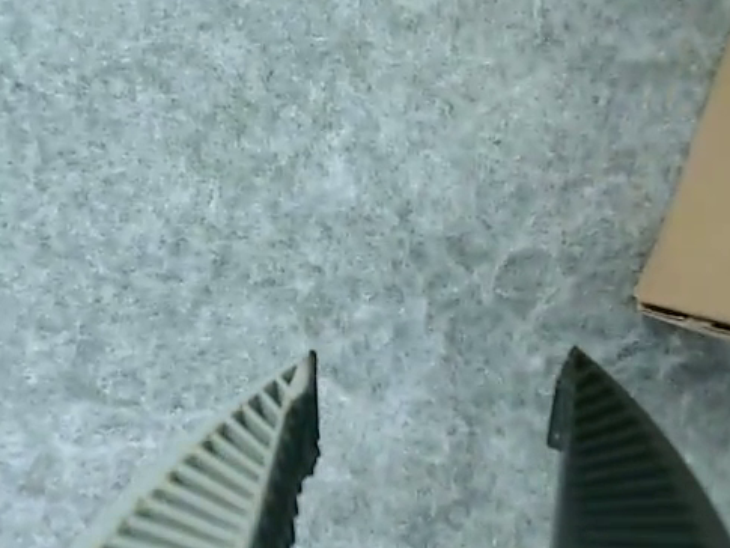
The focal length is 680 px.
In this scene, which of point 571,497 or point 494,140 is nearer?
point 571,497

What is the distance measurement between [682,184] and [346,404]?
0.103 m

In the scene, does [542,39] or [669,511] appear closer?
[669,511]

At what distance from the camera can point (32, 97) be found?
170mm

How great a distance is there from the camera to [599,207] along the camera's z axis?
0.173m

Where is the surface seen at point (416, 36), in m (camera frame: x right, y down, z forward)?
(0.013, -0.058, 0.169)

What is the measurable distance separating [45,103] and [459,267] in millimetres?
109

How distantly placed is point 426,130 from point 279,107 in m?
0.037

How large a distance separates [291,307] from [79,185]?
60mm

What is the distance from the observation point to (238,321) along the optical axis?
0.175 meters

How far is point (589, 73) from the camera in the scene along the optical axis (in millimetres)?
169

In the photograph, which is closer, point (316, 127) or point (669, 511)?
point (669, 511)

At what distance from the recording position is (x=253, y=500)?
9.5 cm

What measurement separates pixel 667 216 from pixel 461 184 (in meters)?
0.054

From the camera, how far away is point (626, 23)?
0.552 ft

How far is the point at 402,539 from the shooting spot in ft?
0.593

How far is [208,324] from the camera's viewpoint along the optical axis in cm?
17.5

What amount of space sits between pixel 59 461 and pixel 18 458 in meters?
0.010

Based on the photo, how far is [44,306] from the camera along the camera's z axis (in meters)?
0.175

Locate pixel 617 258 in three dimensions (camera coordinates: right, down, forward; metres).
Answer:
(0.066, -0.004, 0.174)

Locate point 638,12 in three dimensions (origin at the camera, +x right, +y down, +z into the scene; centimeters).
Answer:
(6.8, -6.4, 16.8)
